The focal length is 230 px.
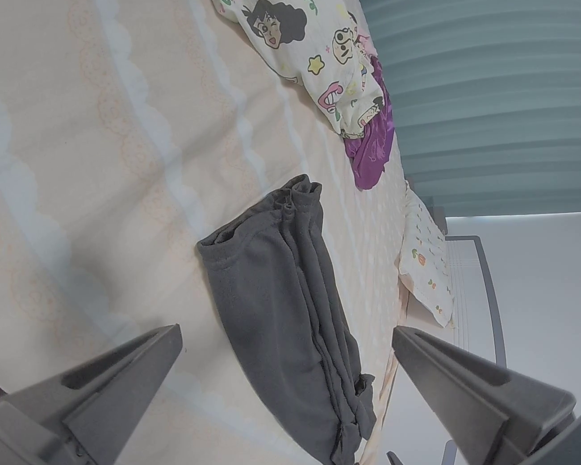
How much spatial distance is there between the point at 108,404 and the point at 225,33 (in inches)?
9.47

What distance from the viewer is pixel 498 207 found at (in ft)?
4.45

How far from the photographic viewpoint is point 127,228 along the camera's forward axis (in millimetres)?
103

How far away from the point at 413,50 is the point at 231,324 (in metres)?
1.69

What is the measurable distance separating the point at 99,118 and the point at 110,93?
1.6 cm

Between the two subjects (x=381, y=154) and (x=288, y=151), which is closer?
(x=288, y=151)

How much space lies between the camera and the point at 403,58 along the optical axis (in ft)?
3.71

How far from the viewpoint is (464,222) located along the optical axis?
1458mm

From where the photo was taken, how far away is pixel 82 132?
8.0 centimetres

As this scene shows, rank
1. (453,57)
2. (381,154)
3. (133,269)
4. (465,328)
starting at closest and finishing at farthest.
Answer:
1. (133,269)
2. (381,154)
3. (465,328)
4. (453,57)

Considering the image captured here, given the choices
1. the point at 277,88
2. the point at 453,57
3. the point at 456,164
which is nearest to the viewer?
the point at 277,88

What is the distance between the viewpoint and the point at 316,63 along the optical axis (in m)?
0.21

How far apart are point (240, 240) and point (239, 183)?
0.155 feet

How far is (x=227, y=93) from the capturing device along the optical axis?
0.16m

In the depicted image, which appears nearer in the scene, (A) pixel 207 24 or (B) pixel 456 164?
(A) pixel 207 24

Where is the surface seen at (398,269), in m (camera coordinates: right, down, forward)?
(0.405, 0.140, 0.829)

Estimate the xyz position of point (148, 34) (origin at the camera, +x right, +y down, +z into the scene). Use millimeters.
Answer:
(-88, -122, 99)

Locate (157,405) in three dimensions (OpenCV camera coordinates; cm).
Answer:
(-7.7, 10.3, 10.7)

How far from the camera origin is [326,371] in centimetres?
28.4

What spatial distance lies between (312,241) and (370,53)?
1.287 ft

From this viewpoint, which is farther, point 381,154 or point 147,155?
point 381,154

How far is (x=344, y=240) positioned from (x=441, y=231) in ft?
4.50

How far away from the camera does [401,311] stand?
97.0 centimetres
